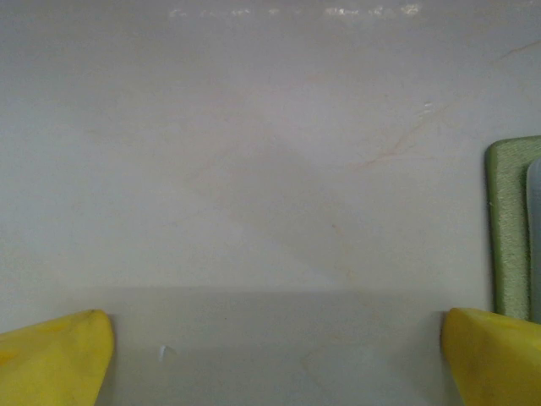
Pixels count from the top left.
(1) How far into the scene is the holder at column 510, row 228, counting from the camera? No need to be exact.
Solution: The depth is 90 mm.
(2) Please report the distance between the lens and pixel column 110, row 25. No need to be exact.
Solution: 91 mm from the camera.
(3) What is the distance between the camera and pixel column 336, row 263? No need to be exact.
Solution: Estimated at 93 mm.
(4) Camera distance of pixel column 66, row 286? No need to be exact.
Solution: I'd say 96 mm.
